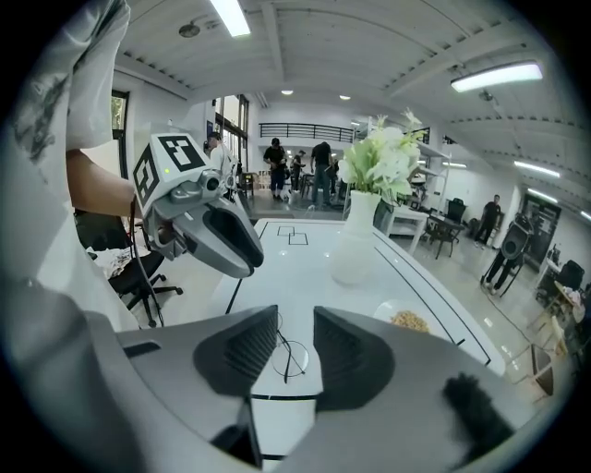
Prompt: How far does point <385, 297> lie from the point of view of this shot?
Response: 0.275 m

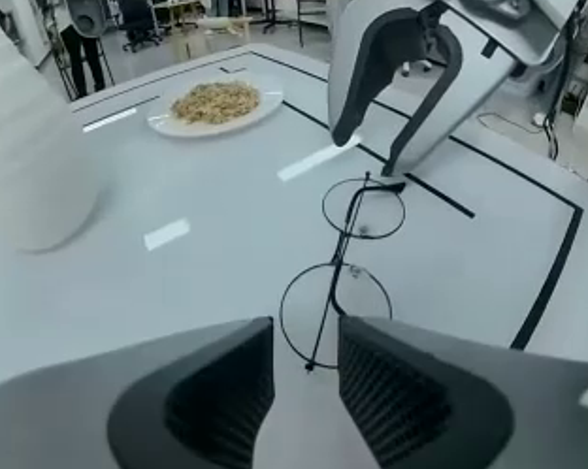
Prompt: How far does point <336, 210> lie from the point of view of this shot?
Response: 0.188 m

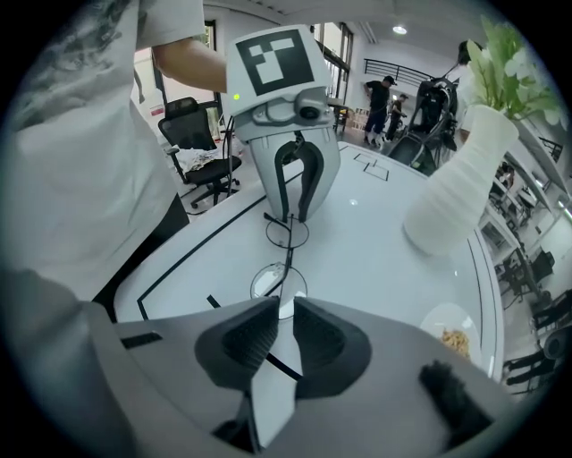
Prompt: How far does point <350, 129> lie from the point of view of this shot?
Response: 3.355 m

